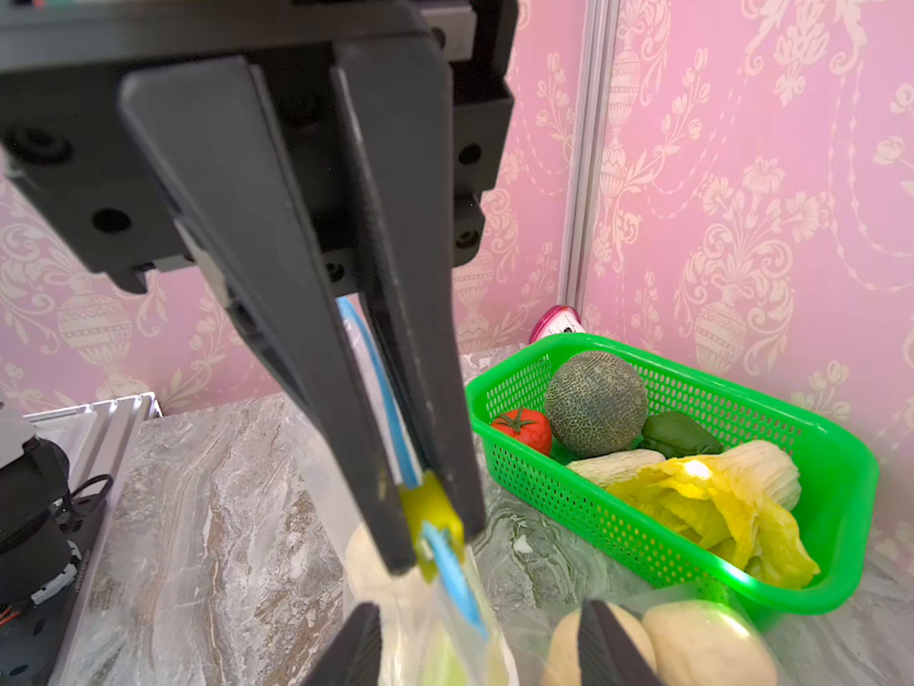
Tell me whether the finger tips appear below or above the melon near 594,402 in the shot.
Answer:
below
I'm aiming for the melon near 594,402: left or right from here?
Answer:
right
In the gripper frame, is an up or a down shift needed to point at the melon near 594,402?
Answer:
down
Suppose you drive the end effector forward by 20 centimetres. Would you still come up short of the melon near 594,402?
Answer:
yes
